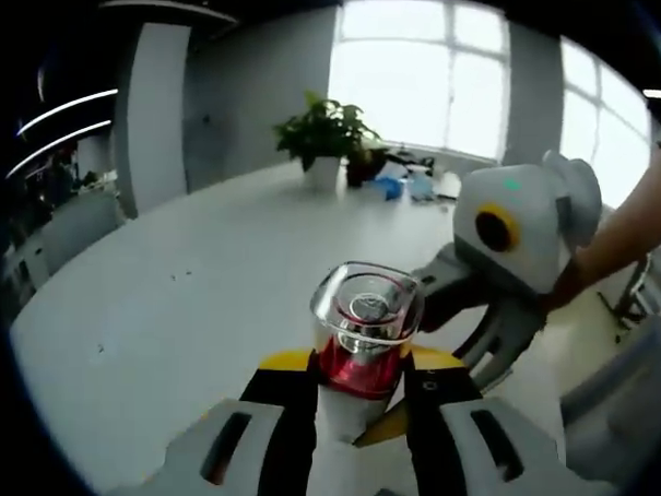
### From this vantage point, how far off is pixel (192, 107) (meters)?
2.335 meters from the camera.

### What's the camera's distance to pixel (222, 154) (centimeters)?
Somewhere near 253.6 centimeters.

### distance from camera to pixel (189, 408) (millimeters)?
It's 162 millimeters away.

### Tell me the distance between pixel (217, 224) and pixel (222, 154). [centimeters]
Just about 251.0 centimeters.

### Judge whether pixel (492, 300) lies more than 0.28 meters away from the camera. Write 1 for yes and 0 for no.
0

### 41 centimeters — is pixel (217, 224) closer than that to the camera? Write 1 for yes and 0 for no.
0

